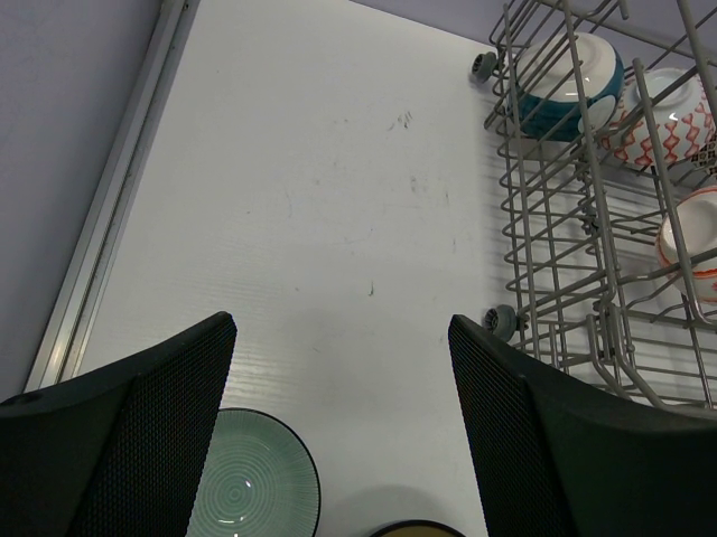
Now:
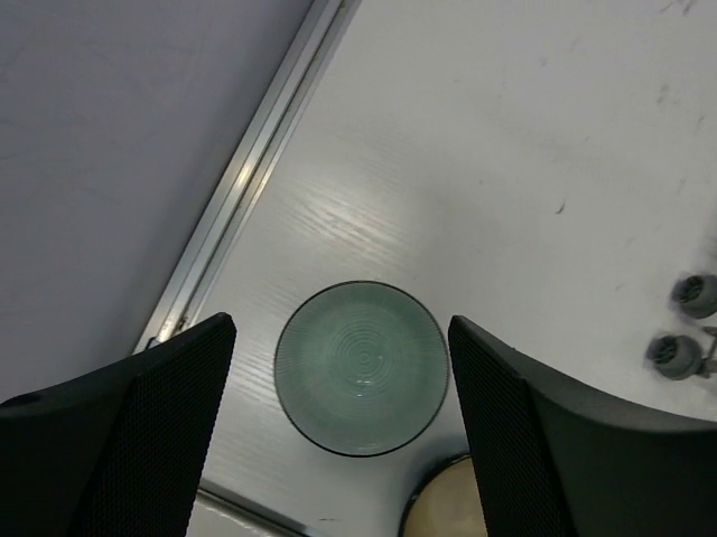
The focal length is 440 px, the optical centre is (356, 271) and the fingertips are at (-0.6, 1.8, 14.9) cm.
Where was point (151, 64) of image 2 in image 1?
out of view
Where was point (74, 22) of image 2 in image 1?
out of view
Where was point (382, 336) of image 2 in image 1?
[254, 468]
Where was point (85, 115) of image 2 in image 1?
out of view
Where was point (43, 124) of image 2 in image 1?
out of view
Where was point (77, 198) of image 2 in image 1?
out of view
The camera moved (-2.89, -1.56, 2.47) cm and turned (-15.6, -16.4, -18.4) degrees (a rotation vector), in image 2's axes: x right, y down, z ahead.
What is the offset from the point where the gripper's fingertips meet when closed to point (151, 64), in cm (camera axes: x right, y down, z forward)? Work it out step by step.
In image 1: out of view, so can't triangulate
Estimated depth ~ 21.8 cm
Right of the camera ~ -10.3 cm
Down from the camera ~ -10.4 cm
Offset = (right, down, depth) - fingertips = (-10.3, -10.4, 21.8) - (-0.6, 1.8, 14.9) = (-9.7, -12.2, 6.9) cm
Between the fingers? no
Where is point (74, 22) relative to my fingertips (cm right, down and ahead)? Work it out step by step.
In image 1: out of view, so can't triangulate
Estimated depth ~ 16.6 cm
Right of the camera ~ -10.8 cm
Down from the camera ~ -9.5 cm
Offset = (right, down, depth) - fingertips = (-10.8, -9.5, 16.6) - (-0.6, 1.8, 14.9) = (-10.2, -11.3, 1.7) cm
Between the fingers? no
